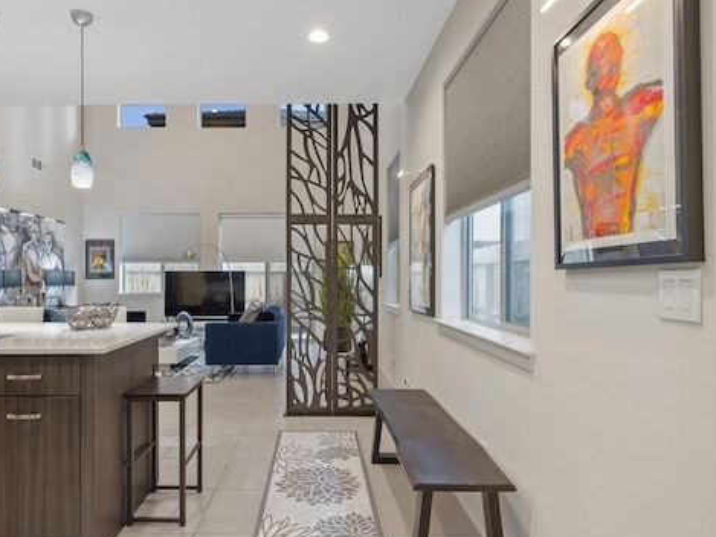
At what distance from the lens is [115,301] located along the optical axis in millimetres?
9632

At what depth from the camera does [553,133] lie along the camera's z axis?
1.71m

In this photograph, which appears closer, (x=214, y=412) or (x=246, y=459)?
(x=246, y=459)

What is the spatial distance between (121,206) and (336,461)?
8.30 m

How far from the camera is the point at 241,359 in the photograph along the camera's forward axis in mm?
6044

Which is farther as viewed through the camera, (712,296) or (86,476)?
(86,476)

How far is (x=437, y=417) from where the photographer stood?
267cm

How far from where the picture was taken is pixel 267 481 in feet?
9.58

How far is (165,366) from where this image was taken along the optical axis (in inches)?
250

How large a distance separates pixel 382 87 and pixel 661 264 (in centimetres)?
325

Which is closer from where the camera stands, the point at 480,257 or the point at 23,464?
the point at 23,464

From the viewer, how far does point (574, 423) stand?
1.60 m

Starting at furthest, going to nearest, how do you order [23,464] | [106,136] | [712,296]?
[106,136] > [23,464] > [712,296]

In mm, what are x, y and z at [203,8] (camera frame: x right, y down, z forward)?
(-886, -1483, 2803)

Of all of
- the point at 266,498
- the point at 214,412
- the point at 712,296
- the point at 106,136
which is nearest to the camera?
the point at 712,296

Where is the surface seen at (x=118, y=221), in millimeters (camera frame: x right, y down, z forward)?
(-4869, -944, 9649)

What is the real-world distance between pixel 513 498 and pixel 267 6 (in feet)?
9.10

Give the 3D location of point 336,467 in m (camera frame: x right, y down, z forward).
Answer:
(-0.15, 1.30, 3.18)

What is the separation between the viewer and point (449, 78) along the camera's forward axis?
3.04m

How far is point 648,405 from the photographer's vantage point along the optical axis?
50.6 inches

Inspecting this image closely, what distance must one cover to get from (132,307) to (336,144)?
276 inches

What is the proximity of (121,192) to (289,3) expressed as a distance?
8.17 m

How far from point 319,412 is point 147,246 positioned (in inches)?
266
